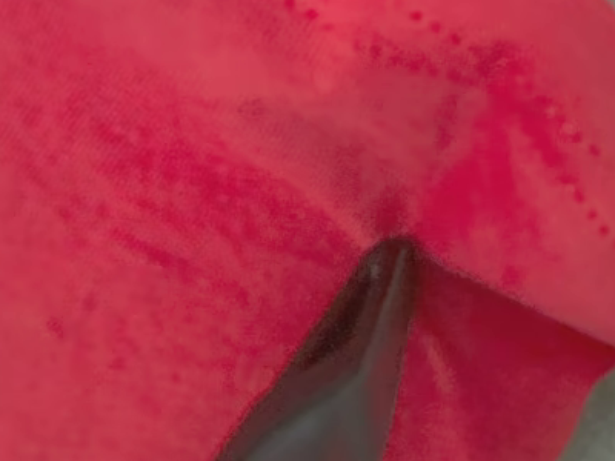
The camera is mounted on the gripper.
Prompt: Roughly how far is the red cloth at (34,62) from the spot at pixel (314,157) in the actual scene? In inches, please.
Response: Around 1.4 inches, point to point.

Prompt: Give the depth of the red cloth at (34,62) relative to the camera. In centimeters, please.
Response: Somewhere near 10.1 centimeters.

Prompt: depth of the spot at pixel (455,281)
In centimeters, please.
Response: Looks like 9.0 centimeters.

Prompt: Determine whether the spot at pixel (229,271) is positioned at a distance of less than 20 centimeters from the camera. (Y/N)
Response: Y.

